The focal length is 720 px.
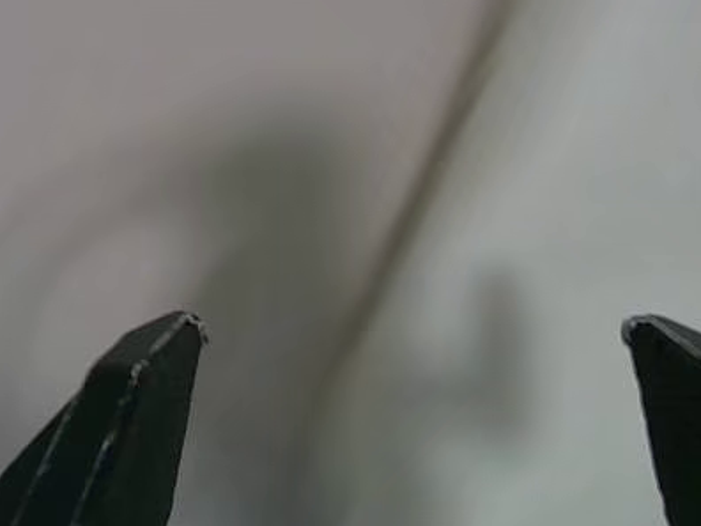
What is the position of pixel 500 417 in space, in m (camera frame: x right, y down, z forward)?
(0.037, 0.038, 0.178)

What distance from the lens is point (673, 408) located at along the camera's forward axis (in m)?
0.095

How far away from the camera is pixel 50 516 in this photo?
69mm

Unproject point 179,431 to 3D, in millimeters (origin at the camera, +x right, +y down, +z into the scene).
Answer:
(-24, 23, 102)

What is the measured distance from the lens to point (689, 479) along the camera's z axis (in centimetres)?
9.0

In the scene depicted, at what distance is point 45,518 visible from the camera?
69 mm

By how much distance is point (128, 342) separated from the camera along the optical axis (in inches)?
3.76

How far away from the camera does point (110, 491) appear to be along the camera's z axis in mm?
74

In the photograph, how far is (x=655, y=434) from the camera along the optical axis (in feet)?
0.331

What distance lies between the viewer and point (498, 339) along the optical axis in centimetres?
18.0

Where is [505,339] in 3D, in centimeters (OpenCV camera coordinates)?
(3.9, 1.9, 17.9)

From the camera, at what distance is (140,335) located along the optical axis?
0.100 meters
